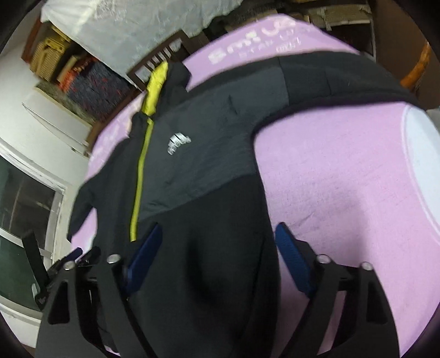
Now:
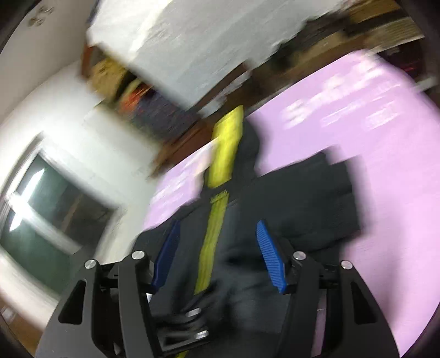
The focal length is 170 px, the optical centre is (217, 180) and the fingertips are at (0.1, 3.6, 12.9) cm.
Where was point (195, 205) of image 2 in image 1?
[127, 140]
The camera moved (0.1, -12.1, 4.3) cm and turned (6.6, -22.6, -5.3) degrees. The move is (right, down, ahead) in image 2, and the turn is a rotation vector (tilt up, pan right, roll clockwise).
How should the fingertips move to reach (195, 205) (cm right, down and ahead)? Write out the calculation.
Same point in image 1: (127, 140)
Lens distortion: too large to triangulate
Depth ≈ 37.1 cm
Right of the camera ≈ -5.0 cm
Down from the camera ≈ 5.6 cm
From the fingertips = (right, down, depth) − fingertips = (-5.0, 5.6, 37.1) − (0.1, 3.6, 12.9) = (-5.1, 2.0, 24.2) cm
Between the fingers? no
